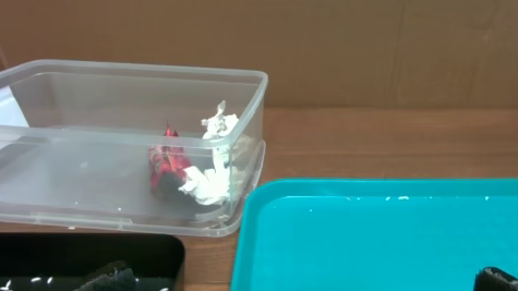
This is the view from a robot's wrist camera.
the black tray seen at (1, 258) sideways correction:
Left: 0.245 m
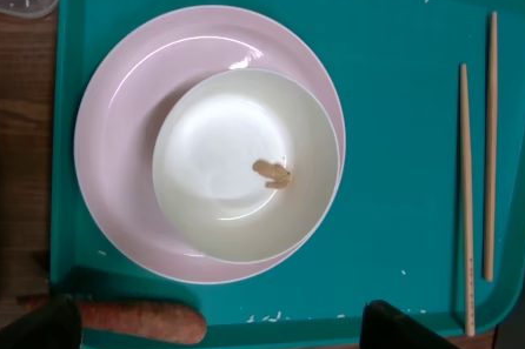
the white bowl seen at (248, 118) sideways correction:
Right: 0.019 m
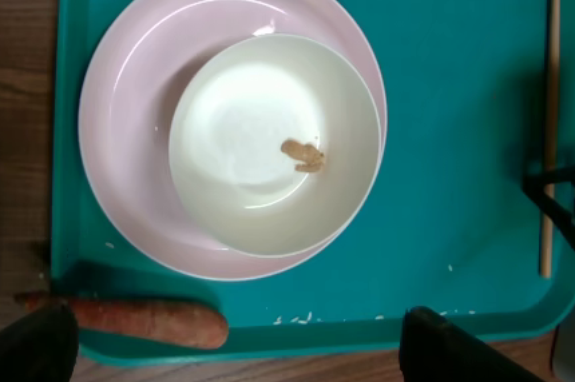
the carrot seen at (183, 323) sideways correction:
Left: 0.033 m
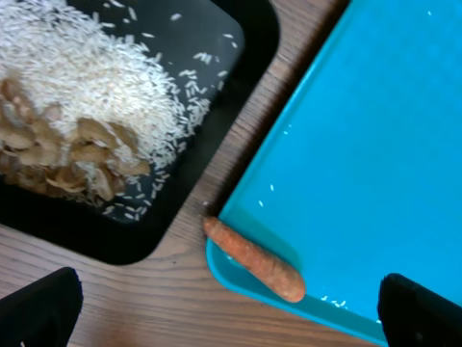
the black tray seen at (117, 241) sideways correction:
Left: 0.080 m
